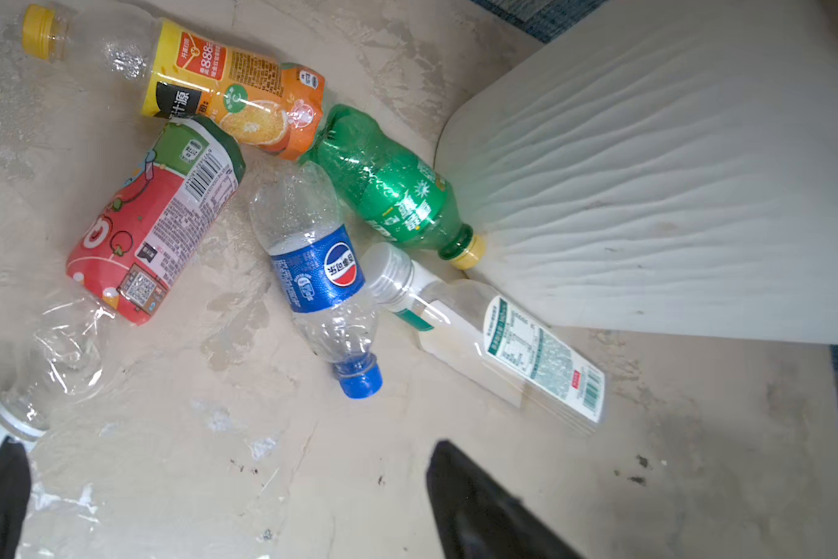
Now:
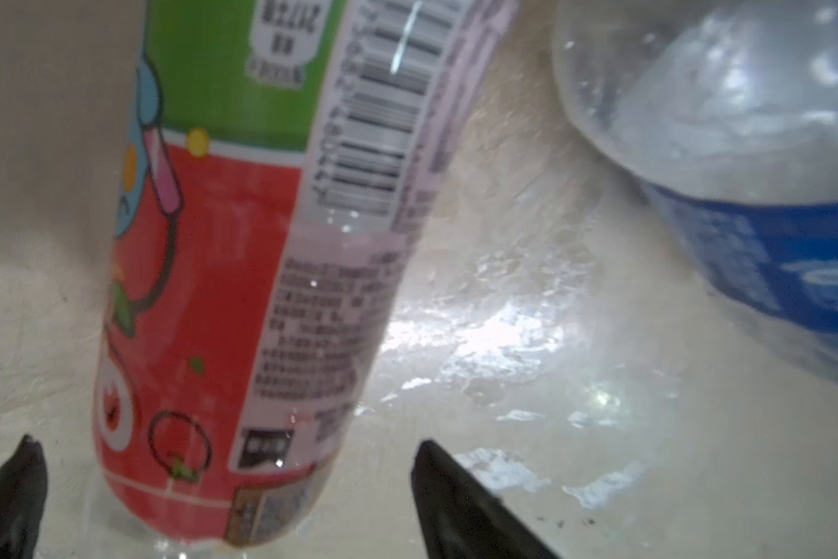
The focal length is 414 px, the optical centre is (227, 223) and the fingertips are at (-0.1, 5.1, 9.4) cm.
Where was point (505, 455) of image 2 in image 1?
[220, 409]
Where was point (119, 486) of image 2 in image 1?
[85, 261]
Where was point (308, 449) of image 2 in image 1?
[158, 265]
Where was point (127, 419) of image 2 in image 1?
[104, 234]
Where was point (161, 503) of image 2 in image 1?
[104, 263]
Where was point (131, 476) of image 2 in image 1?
[95, 255]
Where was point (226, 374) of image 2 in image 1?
[147, 222]
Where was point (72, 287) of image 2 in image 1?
[54, 234]
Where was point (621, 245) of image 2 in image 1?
[275, 308]
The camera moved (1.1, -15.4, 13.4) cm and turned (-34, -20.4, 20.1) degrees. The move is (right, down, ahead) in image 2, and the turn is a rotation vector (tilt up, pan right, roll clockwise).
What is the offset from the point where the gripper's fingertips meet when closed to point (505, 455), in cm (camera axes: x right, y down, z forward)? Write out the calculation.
Same point in image 1: (220, 409)
Lens distortion: small
Corrected for the turn = (220, 409) rotated by (34, 20.4, -20.1) degrees = (392, 121)
Disparity in y = 121 - 455 = -334 px
Pixels from centre = 121 - 223 = -102 px
Depth = (focal length * move down - pixels from centre * move ahead) / disparity = (414 * (-15.4) - (-102) * 13.4) / (-334) = (-6375.6 - (-1366.8)) / (-334) = -5008.8 / (-334) = 15.0 cm
Right of the camera ≈ 10.1 cm
Down from the camera ≈ 7.9 cm
From the fingertips = (right, down, depth) - fingertips = (10.1, 7.9, 15.0) - (-0.1, 5.1, 9.4) = (10.2, 2.8, 5.6) cm
Between the fingers? no
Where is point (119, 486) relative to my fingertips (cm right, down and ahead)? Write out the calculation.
Same point in image 1: (85, 261)
Lens distortion: small
Corrected for the turn = (85, 261) rotated by (34, 20.4, -20.1) degrees = (209, 29)
Disparity in y = 29 - 486 = -457 px
Pixels from centre = 29 - 223 = -194 px
Depth = (focal length * move down - pixels from centre * move ahead) / disparity = (414 * (-15.4) - (-194) * 13.4) / (-457) = (-6375.6 - (-2599.6)) / (-457) = -3776 / (-457) = 8.3 cm
Right of the camera ≈ -2.2 cm
Down from the camera ≈ 4.9 cm
From the fingertips = (right, down, depth) - fingertips = (-2.2, 4.9, 8.3) - (-0.1, 5.1, 9.4) = (-2.1, -0.2, -1.1) cm
Between the fingers? maybe
